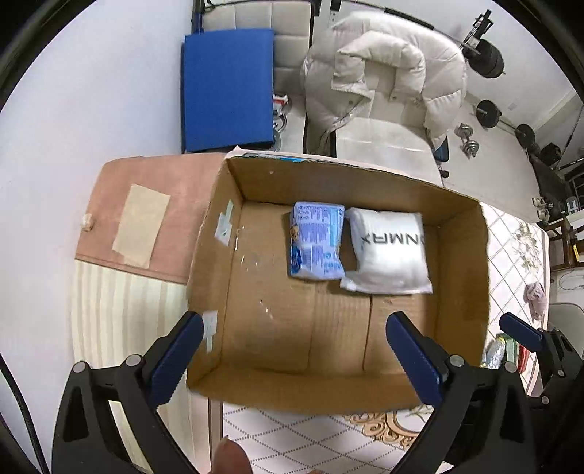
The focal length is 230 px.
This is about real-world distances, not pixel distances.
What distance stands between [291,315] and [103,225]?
38.5 centimetres

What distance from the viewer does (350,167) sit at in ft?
0.71

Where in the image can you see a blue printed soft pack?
[317,241]

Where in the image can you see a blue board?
[228, 89]

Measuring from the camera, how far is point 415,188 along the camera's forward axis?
229mm

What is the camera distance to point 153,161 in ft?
1.11

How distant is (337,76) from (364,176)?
0.51 metres

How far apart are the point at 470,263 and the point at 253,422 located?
1.291 ft

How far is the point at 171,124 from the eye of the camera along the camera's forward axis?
0.56 meters

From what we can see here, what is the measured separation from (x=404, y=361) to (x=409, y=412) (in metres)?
0.33

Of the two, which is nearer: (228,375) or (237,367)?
(228,375)

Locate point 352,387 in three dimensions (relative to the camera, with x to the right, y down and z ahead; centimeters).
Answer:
(7.1, 17.3, 23.1)

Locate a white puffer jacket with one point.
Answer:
[386, 48]

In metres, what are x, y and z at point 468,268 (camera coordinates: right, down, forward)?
(0.239, 0.029, 0.238)

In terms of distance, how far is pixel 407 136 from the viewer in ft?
2.32

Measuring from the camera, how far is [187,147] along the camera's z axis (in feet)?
2.06

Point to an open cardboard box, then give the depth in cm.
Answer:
[464, 263], 24.8 cm

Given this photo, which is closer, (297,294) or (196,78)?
(297,294)

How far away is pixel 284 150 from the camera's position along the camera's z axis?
0.68 meters

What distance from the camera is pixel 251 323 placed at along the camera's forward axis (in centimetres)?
28.6
